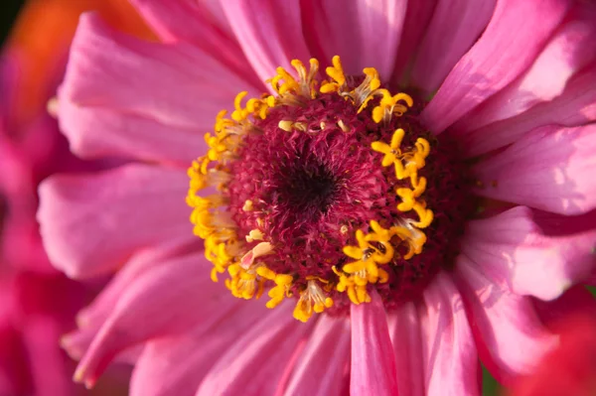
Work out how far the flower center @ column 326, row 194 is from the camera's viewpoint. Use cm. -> 9.0cm
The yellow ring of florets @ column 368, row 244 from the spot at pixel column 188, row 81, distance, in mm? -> 26mm
